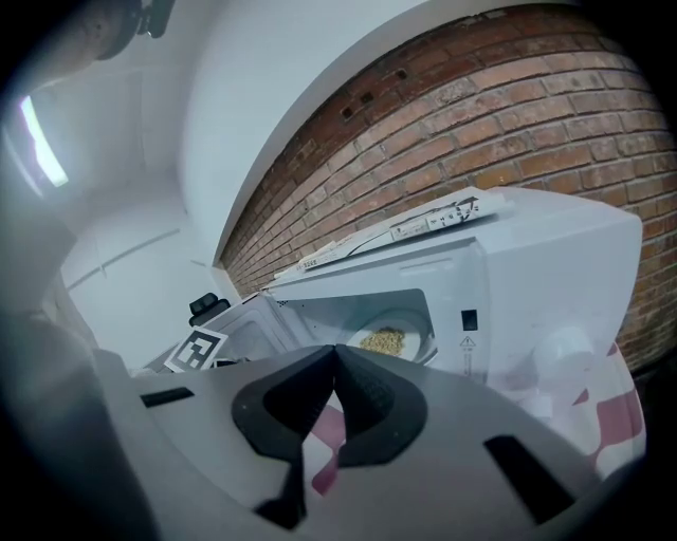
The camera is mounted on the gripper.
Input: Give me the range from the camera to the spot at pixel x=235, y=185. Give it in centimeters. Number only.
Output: 63.2
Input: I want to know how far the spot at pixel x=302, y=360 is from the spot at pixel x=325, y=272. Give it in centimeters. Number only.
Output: 10.5
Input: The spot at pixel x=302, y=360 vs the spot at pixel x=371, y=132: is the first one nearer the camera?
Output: yep
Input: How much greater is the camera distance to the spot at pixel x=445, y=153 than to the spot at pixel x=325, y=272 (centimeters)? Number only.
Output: 12.3
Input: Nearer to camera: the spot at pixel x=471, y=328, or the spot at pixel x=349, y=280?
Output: spot at pixel x=471, y=328
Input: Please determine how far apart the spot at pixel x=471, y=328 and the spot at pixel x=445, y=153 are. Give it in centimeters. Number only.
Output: 40.8
